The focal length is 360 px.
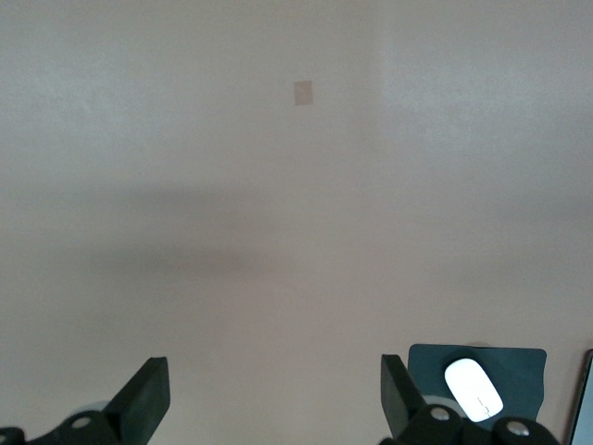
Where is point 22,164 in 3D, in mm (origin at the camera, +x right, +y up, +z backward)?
(-392, 88, -504)

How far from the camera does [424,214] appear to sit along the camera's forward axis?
1.628ft

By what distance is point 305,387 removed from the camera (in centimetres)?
56.9

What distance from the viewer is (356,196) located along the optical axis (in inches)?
19.48

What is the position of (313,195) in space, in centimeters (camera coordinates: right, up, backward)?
(2.0, 4.3, -49.7)

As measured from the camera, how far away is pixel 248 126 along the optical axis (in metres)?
0.48

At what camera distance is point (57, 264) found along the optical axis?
53.7 cm

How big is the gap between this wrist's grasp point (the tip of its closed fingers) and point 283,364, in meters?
0.43

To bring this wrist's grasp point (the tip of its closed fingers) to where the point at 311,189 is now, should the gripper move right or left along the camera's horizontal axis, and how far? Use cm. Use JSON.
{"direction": "right", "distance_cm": 2.7}

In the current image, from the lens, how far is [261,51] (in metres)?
0.46

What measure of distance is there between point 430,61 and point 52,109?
506 millimetres

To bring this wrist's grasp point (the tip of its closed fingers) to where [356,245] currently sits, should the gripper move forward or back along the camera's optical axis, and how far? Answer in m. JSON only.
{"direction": "forward", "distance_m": 0.347}

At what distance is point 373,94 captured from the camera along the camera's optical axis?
1.519ft

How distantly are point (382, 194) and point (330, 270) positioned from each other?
131mm

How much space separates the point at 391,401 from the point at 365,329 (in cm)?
42.4

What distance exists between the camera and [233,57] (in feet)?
1.51

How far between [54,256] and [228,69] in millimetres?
378

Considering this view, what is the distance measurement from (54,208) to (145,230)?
0.14m

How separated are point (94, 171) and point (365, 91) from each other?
1.276 feet

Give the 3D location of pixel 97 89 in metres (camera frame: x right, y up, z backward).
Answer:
(-0.270, 0.183, -0.476)

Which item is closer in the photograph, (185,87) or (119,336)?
(185,87)

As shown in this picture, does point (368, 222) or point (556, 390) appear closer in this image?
point (368, 222)

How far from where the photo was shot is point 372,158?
1.582 feet

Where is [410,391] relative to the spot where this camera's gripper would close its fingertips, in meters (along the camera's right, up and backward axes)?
(0.047, 0.008, 0.047)

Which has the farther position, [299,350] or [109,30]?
[299,350]
